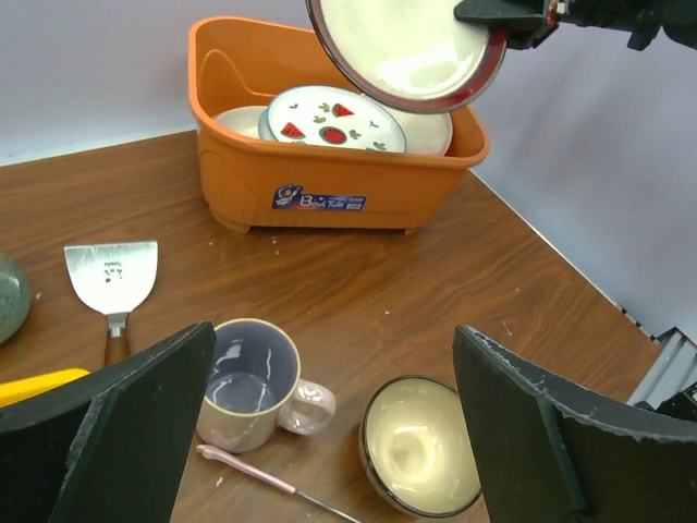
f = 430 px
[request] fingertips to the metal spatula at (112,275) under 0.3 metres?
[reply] Nope
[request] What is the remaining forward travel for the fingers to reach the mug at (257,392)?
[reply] To be level with the mug at (257,392), the gripper must still advance 0.115 metres.
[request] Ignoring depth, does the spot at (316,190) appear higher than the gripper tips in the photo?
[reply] Yep.
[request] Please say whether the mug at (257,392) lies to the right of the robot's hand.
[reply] Nope
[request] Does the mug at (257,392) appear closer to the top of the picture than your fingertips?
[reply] Nope.
